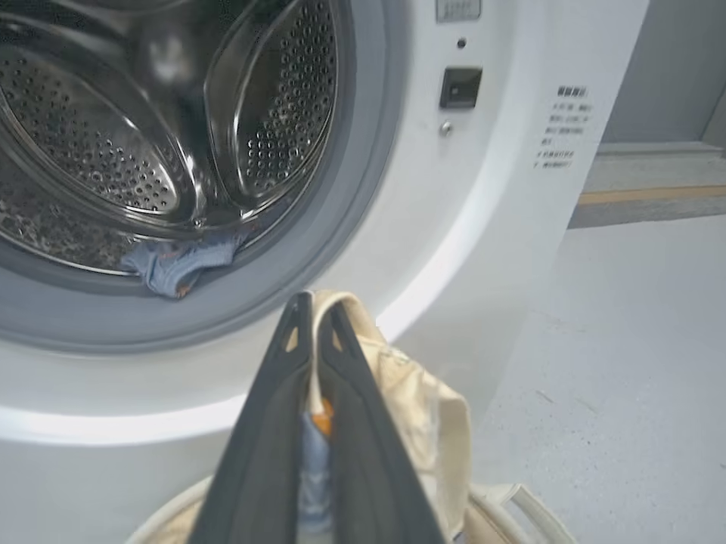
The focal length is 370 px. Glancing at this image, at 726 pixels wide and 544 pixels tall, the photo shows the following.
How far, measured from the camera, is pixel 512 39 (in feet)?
0.670

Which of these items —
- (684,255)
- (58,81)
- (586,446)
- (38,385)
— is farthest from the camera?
(684,255)

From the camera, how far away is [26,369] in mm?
234

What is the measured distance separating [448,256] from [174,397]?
0.794 ft

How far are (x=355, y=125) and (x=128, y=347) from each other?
0.708 ft

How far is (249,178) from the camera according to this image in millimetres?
568

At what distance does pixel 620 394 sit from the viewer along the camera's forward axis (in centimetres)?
70.6

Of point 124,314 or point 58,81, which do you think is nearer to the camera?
point 124,314

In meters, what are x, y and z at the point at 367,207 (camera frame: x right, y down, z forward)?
(0.003, -0.042, 0.246)

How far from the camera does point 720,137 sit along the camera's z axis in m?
1.471

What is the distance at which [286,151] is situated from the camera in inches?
21.98

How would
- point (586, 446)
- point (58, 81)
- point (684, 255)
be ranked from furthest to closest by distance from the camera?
1. point (684, 255)
2. point (586, 446)
3. point (58, 81)

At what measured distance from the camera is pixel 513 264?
0.938 feet

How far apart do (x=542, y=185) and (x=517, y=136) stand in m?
0.042

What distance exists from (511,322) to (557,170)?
0.134 m

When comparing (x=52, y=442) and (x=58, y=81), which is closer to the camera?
(x=52, y=442)

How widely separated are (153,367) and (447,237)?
23.9 centimetres

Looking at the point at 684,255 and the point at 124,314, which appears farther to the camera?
the point at 684,255

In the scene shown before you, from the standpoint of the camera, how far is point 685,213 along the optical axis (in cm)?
131.8

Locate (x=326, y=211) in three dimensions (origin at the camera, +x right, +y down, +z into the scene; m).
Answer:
(-0.024, -0.039, 0.239)

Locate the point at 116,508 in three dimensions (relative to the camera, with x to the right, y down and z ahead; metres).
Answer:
(-0.235, 0.228, 0.330)

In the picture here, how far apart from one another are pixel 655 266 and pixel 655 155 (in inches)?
25.87

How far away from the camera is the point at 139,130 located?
499 millimetres
